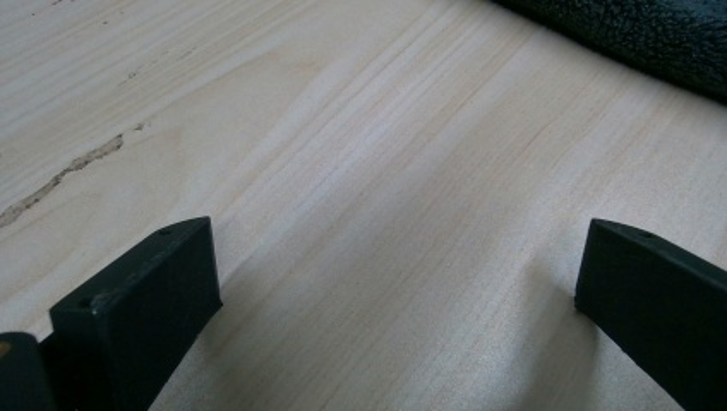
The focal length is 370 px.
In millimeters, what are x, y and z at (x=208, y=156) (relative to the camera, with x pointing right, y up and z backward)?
(-50, 16, -118)

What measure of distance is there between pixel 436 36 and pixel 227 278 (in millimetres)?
116

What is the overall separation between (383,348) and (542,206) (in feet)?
0.208

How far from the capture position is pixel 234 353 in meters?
0.093

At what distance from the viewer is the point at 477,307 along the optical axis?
0.099 m

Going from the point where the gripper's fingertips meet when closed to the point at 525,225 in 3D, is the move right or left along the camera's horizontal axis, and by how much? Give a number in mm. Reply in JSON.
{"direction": "right", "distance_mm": 38}

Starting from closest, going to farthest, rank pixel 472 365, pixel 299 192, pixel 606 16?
pixel 472 365 < pixel 299 192 < pixel 606 16

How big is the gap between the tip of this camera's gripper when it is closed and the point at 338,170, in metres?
0.026

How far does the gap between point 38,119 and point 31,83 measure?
0.018m

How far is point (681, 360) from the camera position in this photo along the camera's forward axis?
0.063 metres

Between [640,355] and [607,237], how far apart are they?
0.076ft

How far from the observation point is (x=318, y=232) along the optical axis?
10.8cm

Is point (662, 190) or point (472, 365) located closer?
point (472, 365)

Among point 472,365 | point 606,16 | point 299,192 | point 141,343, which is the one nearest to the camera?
point 141,343

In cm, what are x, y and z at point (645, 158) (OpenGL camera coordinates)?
(9.2, 1.5, -12.0)

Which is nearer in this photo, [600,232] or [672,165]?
[600,232]

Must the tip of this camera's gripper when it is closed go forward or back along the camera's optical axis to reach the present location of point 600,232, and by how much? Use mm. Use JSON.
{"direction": "back", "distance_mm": 35}

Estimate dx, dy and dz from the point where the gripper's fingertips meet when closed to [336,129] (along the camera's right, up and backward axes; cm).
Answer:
(-1.8, 3.3, -1.0)

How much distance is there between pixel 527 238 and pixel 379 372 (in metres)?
0.056

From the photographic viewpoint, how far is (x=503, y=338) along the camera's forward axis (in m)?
0.095

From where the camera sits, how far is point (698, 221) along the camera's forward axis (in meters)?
0.110

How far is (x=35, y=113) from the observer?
125mm

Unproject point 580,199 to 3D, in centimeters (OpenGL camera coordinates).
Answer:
(6.6, 0.2, -11.3)

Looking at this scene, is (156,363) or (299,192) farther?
(299,192)

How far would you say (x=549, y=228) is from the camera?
10.9cm

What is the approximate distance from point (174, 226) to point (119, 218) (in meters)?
0.042

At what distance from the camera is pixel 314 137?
0.122 metres
